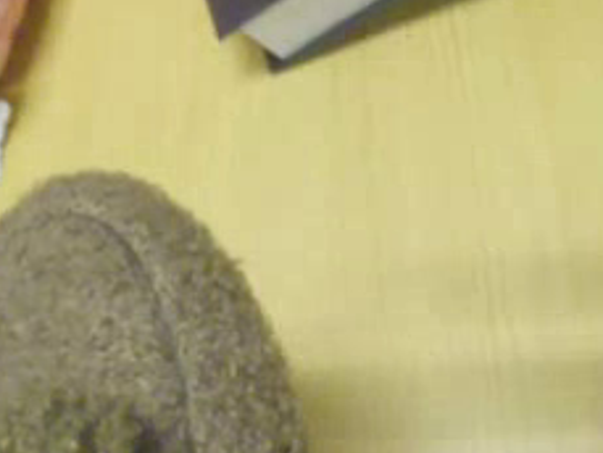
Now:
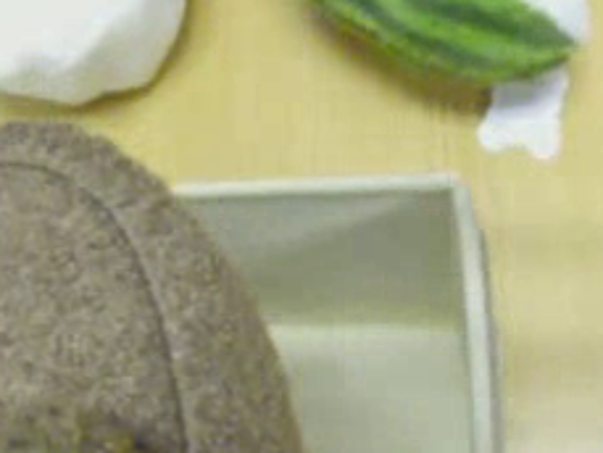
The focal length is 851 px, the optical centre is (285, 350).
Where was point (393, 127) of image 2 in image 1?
out of view
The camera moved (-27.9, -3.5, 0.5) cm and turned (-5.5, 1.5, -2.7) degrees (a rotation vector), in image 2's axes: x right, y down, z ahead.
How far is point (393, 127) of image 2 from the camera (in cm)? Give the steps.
Match in image 1: out of view, so can't triangulate
Depth by eye ~ 39.8 cm
